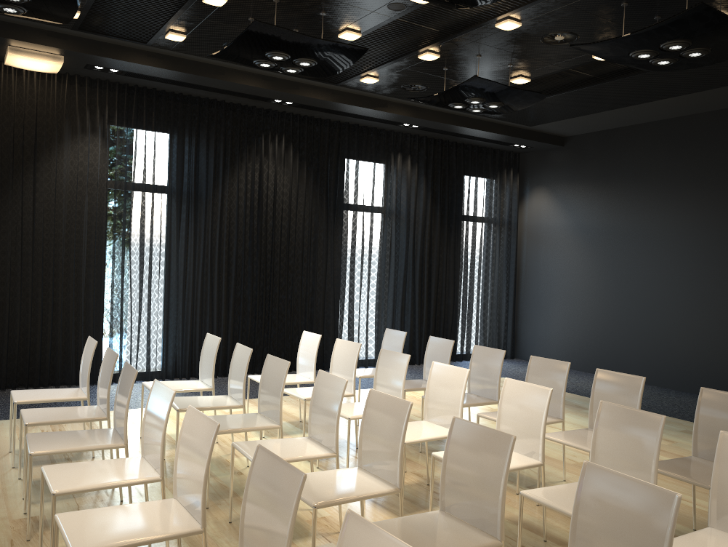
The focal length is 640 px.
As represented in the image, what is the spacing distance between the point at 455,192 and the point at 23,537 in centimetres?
784

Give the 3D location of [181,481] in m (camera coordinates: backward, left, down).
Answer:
(-2.78, 0.79, 0.90)

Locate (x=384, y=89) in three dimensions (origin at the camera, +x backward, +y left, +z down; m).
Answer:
(-7.91, -0.25, -2.26)

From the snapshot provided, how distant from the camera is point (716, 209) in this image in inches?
325

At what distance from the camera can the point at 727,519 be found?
8.93 ft

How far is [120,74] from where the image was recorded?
7.17 metres

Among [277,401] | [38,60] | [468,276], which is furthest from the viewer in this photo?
[468,276]

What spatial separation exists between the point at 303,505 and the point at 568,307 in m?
7.17

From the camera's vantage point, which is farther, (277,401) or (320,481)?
(277,401)

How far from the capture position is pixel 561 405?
4679 mm

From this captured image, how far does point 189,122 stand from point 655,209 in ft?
20.8

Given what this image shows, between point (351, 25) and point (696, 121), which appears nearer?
point (351, 25)

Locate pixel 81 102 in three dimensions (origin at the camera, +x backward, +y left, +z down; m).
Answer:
(-7.20, 3.17, -1.91)

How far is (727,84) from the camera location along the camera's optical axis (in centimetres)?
717

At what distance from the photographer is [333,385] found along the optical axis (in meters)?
3.75

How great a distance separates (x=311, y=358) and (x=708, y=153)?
5.99 metres

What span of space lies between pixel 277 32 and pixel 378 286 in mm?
4793

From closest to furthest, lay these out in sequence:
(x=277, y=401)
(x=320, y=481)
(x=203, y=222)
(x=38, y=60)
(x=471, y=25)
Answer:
(x=320, y=481), (x=277, y=401), (x=471, y=25), (x=38, y=60), (x=203, y=222)

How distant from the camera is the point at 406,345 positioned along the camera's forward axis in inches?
382

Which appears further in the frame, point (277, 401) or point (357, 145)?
point (357, 145)

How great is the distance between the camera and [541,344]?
10.6 meters

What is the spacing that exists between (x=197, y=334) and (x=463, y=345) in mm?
4354

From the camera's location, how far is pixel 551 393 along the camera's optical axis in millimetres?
3628
